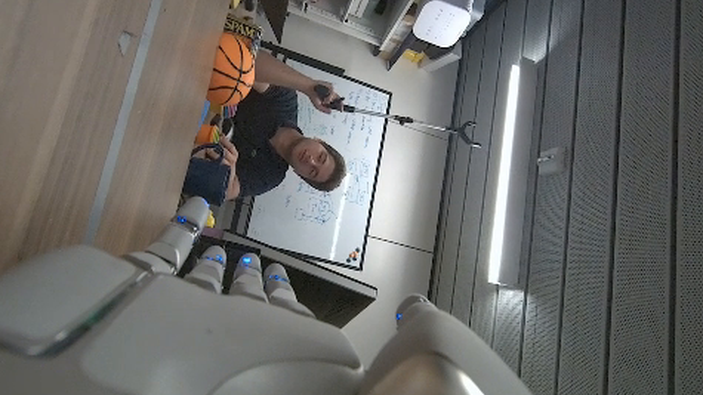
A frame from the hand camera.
1. How much further from the camera does the spot at (532, 107) appear to be than the spot at (616, 284)?
A. 192 cm
B. 64 cm
C. 111 cm
B
2. Estimate the distance between the camera and the spot at (620, 144).
A. 221 cm
B. 70 cm
C. 103 cm
D. 151 cm
D
3. From where this photo was taken, how far away is the spot at (654, 111)?
A. 142 cm
B. 311 cm
C. 684 cm
A
4. Tell me the distance from the viewpoint to the spot at (241, 119).
A. 136 cm
B. 73 cm
A
5. Who's closer to the camera, the spot at (560, 256) or the spot at (385, 147)?
A. the spot at (385, 147)
B. the spot at (560, 256)
B
